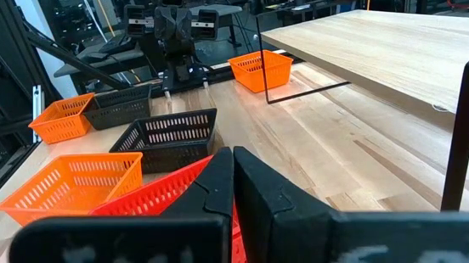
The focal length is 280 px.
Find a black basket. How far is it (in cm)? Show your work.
Pixel: (123, 106)
Edge pixels: (85, 115), (150, 100)
Size in pixels = √((150 - 85)² + (115 - 100)²) = 67 px
Physical size ≈ 15.5 cm
Distance from the camera = focal length × physical size / size in pixels = 280 × 15.5 / 67 = 64.8 cm
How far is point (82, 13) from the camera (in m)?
3.182
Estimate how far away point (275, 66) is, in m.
0.633
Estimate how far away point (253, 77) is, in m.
0.654
